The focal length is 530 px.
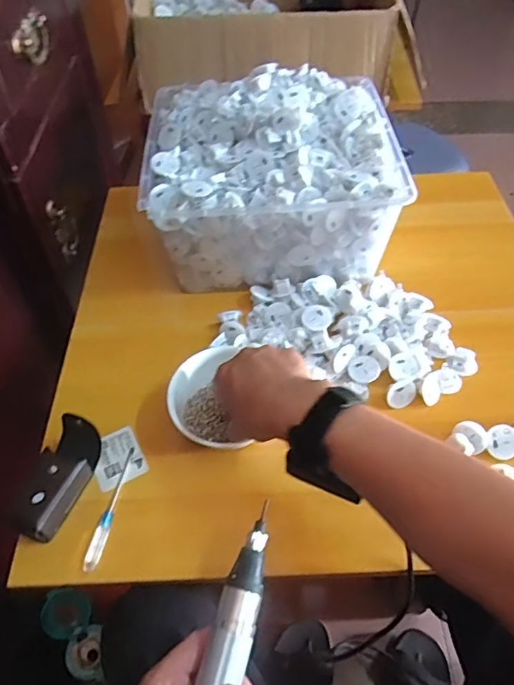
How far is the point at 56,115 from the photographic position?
63.9 centimetres

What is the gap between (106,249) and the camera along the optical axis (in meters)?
0.729

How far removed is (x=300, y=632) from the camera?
86.2 centimetres

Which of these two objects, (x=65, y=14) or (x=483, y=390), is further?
(x=65, y=14)

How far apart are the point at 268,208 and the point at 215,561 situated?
0.354 metres

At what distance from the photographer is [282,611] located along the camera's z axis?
866 millimetres

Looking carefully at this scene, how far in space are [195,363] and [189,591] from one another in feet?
0.715

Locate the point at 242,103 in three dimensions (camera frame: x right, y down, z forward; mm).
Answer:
(-18, -296, 654)

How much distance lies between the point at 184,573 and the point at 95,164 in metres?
0.595

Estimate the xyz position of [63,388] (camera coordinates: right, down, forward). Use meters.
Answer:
(-0.216, 0.051, 0.590)

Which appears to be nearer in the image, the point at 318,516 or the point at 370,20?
the point at 318,516

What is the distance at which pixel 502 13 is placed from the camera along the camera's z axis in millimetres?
2286

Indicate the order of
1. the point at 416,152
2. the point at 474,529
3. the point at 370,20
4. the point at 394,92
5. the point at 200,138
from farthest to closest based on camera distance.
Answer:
the point at 416,152 → the point at 394,92 → the point at 370,20 → the point at 200,138 → the point at 474,529

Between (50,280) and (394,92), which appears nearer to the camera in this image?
(50,280)

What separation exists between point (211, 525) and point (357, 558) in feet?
0.451

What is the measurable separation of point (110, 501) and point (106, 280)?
12.07 inches

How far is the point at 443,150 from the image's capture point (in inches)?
45.71

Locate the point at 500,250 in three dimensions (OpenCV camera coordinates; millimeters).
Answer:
(314, -119, 683)

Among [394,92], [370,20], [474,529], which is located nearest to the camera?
[474,529]

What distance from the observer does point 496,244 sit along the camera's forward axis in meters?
0.685

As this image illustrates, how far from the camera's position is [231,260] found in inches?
24.89

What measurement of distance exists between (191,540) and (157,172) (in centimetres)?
40.2

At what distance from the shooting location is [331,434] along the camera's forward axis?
0.378 m
